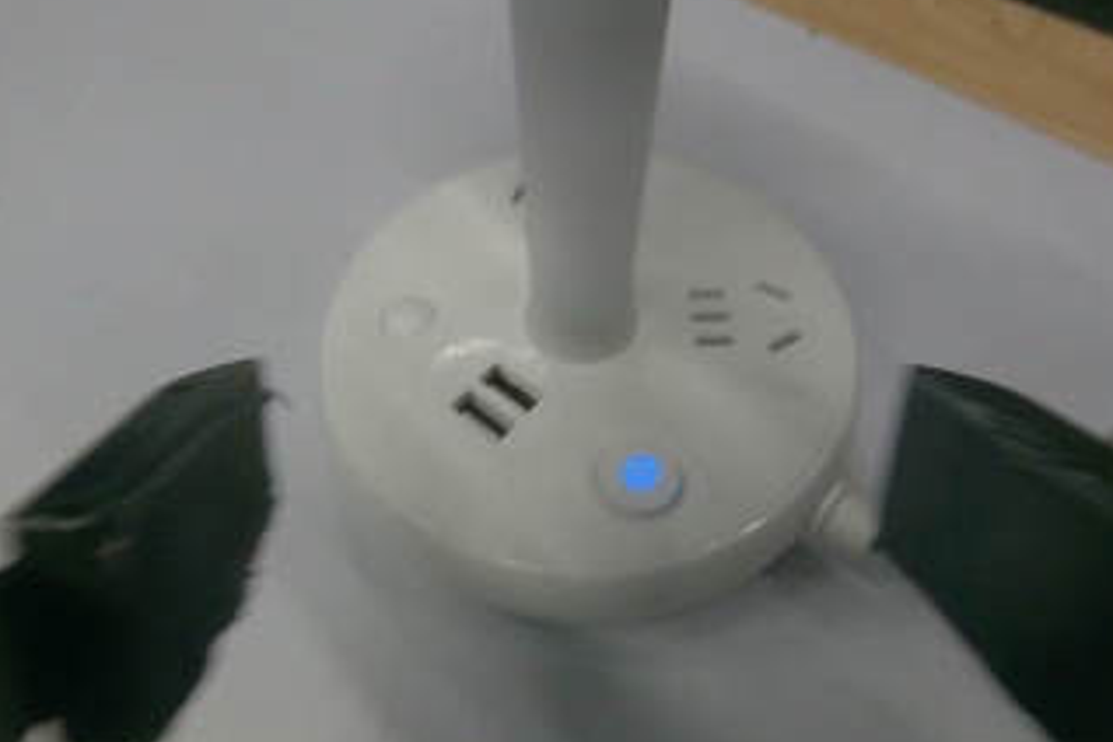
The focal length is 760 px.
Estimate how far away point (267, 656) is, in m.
0.16
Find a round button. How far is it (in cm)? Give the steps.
Position in the image: (638, 470)
Edges: (596, 477), (680, 477)
Apparent span = 680 - 596 = 84 px
Actual span ~ 1.6 cm
Distance = focal length * actual span / apparent span = 760 * 1.6 / 84 = 14.5 cm
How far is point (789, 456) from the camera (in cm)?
14.2
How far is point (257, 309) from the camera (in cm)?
21.2
